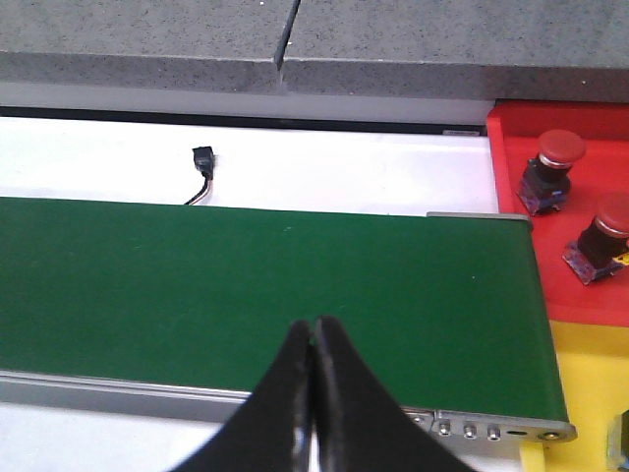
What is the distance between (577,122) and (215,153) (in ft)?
1.243

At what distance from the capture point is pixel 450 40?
1.571 ft

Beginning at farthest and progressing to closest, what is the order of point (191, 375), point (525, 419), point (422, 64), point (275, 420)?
1. point (422, 64)
2. point (191, 375)
3. point (525, 419)
4. point (275, 420)

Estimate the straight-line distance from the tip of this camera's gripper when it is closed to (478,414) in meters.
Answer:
0.210

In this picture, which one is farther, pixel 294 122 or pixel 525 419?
pixel 294 122

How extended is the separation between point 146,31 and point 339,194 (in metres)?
0.272

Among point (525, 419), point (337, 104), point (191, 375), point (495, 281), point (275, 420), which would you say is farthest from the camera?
point (337, 104)

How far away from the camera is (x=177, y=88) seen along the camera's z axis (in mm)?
523

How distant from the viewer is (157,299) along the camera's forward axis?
34.9 centimetres

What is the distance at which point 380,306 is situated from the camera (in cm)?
33.5

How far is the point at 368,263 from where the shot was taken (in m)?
0.356

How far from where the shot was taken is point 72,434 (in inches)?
14.30

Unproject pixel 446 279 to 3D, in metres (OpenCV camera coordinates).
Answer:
(0.096, 0.039, 0.344)

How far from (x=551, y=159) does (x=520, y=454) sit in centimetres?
22.9

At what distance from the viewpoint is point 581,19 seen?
1.597 feet

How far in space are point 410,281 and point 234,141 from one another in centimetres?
29.3

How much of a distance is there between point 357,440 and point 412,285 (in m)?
0.284

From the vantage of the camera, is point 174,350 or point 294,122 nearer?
point 174,350

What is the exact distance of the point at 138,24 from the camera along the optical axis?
533 millimetres

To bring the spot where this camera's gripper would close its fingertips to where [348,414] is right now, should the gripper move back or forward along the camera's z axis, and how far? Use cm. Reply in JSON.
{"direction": "back", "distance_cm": 4.3}

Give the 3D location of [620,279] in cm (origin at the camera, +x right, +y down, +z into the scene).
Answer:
(25.7, 4.6, 40.6)

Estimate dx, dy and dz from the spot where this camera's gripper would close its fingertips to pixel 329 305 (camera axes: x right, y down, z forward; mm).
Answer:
(10, 24, 221)

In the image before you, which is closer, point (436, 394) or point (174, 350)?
point (436, 394)

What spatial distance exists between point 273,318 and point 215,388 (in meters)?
0.059

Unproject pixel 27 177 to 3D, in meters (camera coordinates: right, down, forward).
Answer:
(-0.313, -0.052, 0.538)

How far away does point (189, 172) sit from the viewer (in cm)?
52.4

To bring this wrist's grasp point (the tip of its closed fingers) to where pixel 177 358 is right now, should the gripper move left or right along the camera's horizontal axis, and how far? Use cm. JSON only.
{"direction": "left", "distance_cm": 9.2}
